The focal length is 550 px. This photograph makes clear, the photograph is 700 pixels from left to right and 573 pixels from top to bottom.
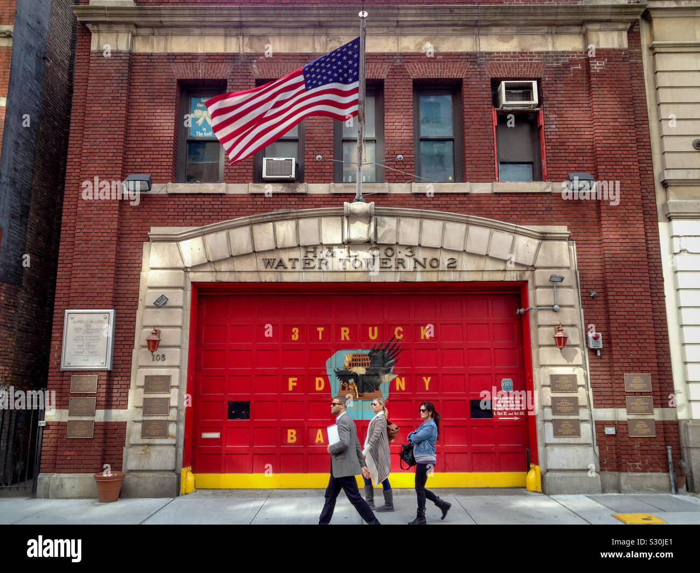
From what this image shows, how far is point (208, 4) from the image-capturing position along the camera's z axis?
1207 centimetres

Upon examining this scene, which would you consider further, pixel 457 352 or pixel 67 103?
pixel 67 103

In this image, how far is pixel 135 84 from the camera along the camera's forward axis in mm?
11859

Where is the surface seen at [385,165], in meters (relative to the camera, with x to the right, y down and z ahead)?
(0.75, -2.55, 11.59)

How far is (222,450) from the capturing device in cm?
1104

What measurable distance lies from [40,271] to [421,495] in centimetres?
1017

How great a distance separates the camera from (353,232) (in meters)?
11.1

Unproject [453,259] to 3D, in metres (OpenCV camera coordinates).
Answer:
(2.11, -0.56, 11.13)

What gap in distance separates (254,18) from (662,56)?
8873mm

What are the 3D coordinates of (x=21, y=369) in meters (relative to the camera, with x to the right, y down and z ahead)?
(-7.23, 1.83, 12.06)

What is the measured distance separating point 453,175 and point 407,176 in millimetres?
1119

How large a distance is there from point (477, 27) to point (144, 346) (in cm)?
981

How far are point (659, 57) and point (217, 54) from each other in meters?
9.62

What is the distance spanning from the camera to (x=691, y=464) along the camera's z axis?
34.1 feet

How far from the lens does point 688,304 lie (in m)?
11.0

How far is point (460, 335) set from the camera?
11.4 meters

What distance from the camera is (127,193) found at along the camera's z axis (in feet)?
37.3

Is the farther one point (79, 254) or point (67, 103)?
point (67, 103)

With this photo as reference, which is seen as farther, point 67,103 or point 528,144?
point 67,103

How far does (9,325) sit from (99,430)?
3419 millimetres

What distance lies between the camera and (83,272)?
11.0 meters
